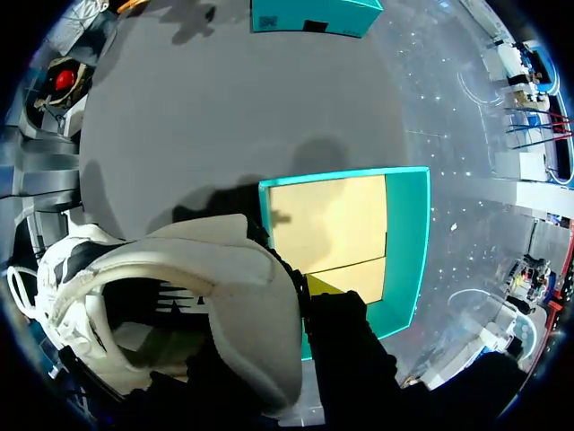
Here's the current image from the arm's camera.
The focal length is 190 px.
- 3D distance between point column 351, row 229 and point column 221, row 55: 52 centimetres.
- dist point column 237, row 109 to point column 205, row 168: 14 centimetres.
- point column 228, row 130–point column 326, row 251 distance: 34 centimetres.
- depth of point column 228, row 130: 36 centimetres.
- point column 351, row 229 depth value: 42 centimetres.
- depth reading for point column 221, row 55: 33 centimetres.
